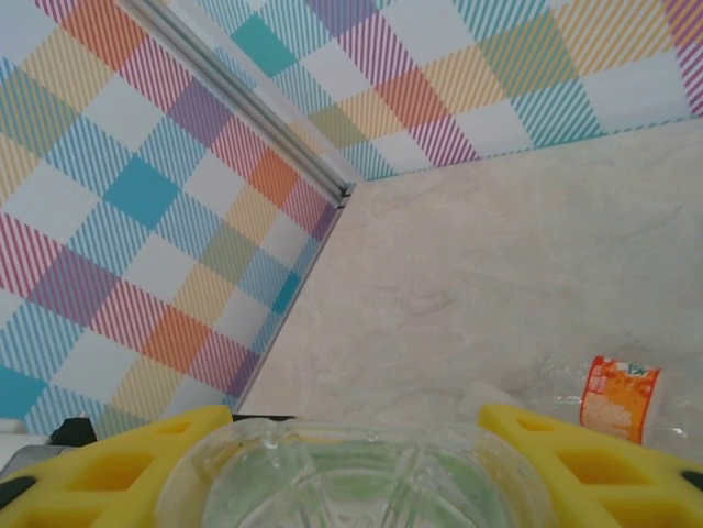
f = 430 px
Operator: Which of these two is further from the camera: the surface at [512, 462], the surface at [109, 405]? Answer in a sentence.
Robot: The surface at [109, 405] is further.
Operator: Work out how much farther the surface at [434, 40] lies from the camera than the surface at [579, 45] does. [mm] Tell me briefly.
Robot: About 70 mm.
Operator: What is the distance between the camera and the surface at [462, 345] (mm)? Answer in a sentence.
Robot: The surface at [462, 345] sits about 485 mm away.
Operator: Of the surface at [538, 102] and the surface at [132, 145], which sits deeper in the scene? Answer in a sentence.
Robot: The surface at [132, 145] lies farther out.
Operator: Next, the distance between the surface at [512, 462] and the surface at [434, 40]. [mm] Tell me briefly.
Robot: 549 mm or so.
